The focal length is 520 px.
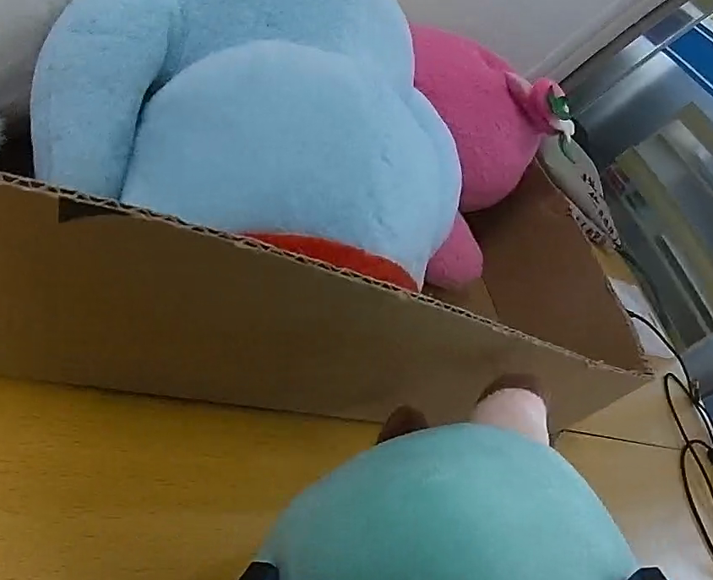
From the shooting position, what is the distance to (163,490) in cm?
15.0

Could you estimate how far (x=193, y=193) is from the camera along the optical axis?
132mm

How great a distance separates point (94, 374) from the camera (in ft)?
0.492

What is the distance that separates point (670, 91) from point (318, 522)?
1.064 metres

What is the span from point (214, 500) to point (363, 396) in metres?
0.069

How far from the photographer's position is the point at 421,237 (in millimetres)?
167

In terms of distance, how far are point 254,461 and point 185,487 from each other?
0.030m

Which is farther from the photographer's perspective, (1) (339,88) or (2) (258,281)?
(1) (339,88)

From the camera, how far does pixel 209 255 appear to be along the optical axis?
0.115 m

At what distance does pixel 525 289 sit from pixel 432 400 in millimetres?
152

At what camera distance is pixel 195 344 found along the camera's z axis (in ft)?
0.479

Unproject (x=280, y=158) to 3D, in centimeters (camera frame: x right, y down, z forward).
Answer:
(-2.1, -3.6, 13.7)

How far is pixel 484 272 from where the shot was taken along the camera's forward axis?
0.362 m

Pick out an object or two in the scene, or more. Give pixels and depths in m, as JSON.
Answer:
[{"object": "box", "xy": [115, 302], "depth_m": 0.122}, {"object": "pink plush", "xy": [470, 116], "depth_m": 0.288}, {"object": "blue plush", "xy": [267, 73], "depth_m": 0.141}]

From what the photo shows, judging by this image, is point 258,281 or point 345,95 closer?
point 258,281

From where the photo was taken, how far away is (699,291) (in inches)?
28.23

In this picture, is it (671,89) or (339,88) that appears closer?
(339,88)

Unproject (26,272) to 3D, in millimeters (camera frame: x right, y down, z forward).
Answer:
(-77, -9, 104)
